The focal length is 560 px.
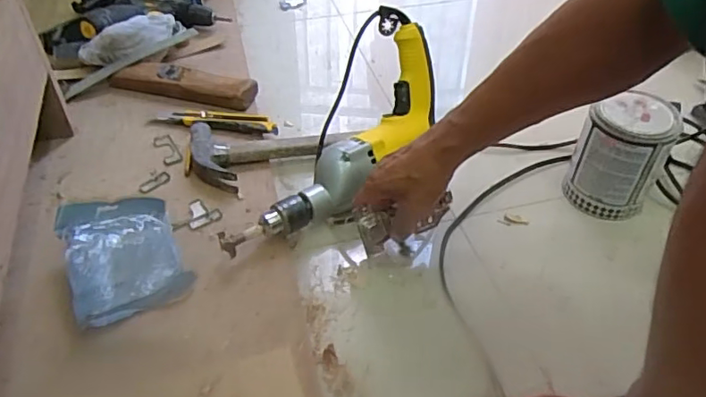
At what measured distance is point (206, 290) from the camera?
615 mm

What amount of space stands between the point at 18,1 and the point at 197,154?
0.275 m

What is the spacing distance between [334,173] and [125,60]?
466mm

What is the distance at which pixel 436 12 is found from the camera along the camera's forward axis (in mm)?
1100

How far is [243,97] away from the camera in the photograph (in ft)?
2.814

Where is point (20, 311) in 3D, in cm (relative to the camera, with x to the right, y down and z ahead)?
(-35.8, 12.1, 60.2)

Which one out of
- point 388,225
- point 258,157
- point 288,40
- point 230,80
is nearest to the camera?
point 388,225

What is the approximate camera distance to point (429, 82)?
2.360 ft

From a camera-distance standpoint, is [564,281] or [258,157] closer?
[564,281]

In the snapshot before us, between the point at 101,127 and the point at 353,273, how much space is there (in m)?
0.457

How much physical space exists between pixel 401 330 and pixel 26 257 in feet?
1.443

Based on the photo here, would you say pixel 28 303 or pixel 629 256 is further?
pixel 629 256

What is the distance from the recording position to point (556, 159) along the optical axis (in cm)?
78.7

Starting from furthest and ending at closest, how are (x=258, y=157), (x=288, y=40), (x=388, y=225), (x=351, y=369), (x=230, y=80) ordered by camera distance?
(x=288, y=40)
(x=230, y=80)
(x=258, y=157)
(x=388, y=225)
(x=351, y=369)

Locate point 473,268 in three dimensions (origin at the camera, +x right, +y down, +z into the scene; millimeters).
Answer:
(140, 81, 650)

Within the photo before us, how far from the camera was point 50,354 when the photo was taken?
55.2 cm

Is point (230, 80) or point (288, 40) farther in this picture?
point (288, 40)

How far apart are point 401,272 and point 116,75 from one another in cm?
57.6

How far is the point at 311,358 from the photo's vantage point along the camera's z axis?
22.31 inches

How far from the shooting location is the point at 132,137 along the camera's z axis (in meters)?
0.813

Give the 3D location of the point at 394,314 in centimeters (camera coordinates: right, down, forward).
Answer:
(4.5, 12.6, 61.1)

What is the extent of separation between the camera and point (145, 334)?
56.2cm

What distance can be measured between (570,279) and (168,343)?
17.46 inches
